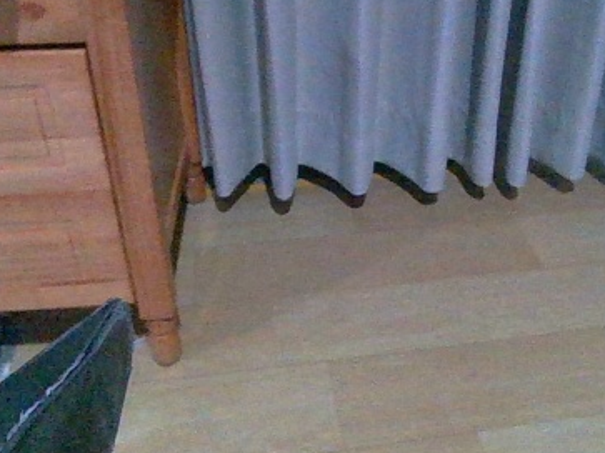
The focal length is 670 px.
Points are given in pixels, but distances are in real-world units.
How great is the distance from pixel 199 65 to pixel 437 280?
0.472 m

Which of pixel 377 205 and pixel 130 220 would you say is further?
pixel 377 205

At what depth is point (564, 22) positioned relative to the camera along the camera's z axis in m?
0.893

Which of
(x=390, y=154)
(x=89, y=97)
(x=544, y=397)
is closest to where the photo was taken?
(x=89, y=97)

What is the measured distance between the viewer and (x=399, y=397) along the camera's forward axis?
0.819 m

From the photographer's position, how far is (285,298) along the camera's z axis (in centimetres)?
98.0

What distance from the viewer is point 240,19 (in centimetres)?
89.4

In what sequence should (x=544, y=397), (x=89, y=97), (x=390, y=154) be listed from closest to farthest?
(x=89, y=97)
(x=544, y=397)
(x=390, y=154)

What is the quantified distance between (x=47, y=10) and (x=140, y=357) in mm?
476

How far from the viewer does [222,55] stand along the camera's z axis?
906 millimetres

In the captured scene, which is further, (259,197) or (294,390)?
(259,197)

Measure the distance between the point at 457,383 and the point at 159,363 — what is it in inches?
14.52

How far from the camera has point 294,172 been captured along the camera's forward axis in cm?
97.3

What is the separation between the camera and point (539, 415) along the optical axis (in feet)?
2.579

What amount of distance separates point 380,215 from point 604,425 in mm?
483

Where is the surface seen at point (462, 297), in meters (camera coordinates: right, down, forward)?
(0.234, 0.103, 0.968)

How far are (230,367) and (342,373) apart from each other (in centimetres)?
14.3

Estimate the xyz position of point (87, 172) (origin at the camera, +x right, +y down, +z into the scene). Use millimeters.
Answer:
(-206, -53, 649)

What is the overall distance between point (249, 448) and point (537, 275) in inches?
19.88

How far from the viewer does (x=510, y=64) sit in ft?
3.029

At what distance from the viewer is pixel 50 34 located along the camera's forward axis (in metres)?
0.579

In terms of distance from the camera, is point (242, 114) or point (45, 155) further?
point (242, 114)

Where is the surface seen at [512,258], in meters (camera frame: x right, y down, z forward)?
(0.328, 0.050, 1.026)
